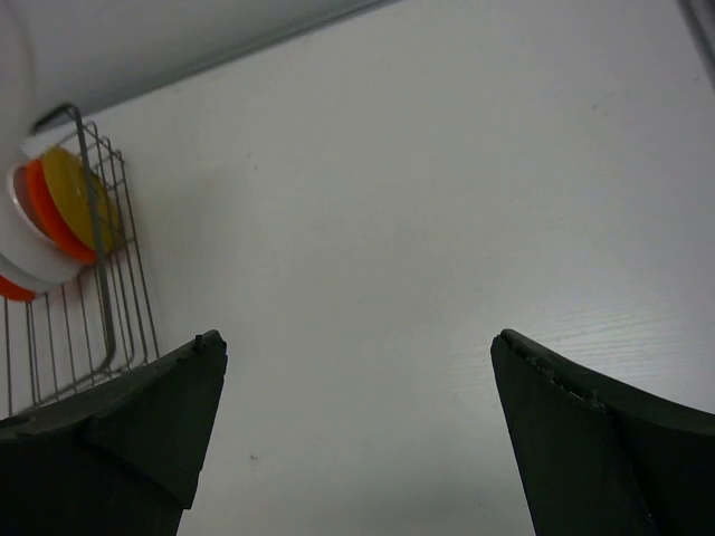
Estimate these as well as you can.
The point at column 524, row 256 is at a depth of 45 centimeters.
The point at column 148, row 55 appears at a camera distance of 72 centimeters.
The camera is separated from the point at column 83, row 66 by 73 centimeters.
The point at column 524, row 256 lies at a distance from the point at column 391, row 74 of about 30 centimeters.
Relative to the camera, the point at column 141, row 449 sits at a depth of 9 centimeters.
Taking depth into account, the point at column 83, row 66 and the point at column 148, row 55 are 12 centimeters apart.
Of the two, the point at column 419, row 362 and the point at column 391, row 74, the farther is the point at column 391, row 74.
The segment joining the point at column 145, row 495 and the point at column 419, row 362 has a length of 38 centimeters.
